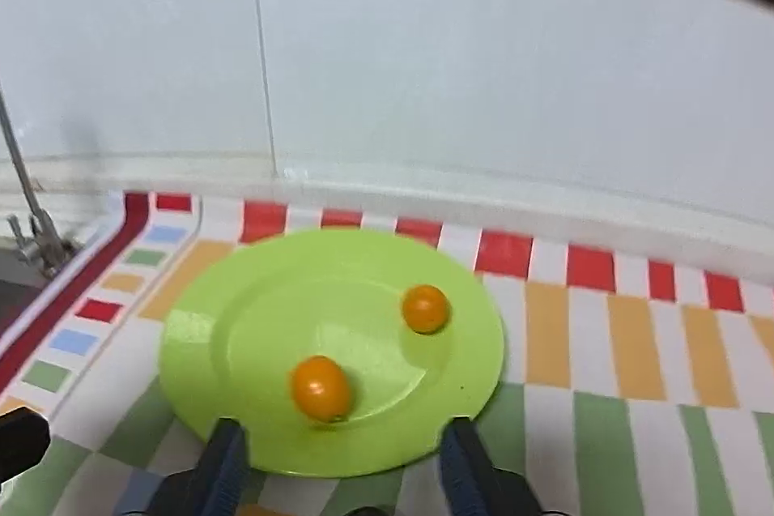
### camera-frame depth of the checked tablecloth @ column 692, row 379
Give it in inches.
I'd estimate 11.1 in.

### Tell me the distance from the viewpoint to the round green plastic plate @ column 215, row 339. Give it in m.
0.320 m.

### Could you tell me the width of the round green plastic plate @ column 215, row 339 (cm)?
21.5 cm or so.

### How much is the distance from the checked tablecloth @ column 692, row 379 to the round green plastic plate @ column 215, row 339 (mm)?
That's roughly 330 mm.

